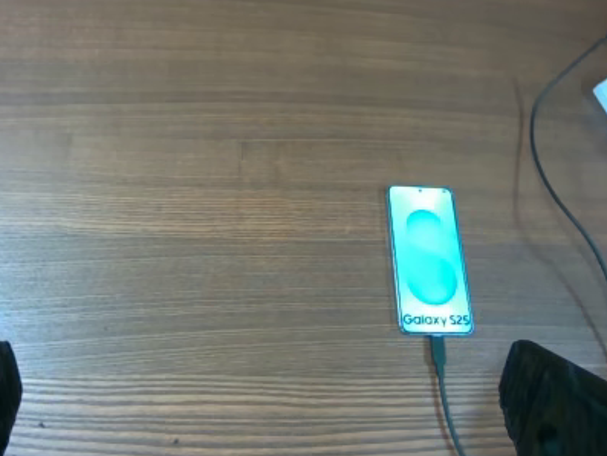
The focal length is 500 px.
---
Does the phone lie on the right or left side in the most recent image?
Right.
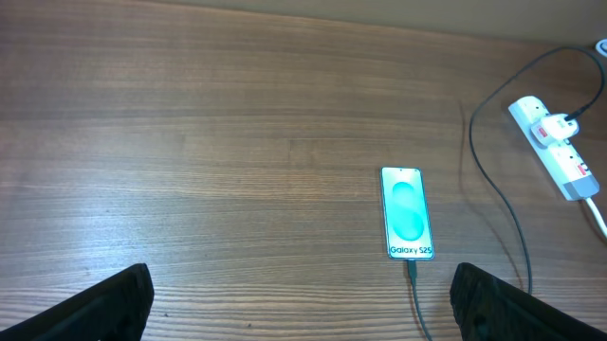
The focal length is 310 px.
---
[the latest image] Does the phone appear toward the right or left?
Right.
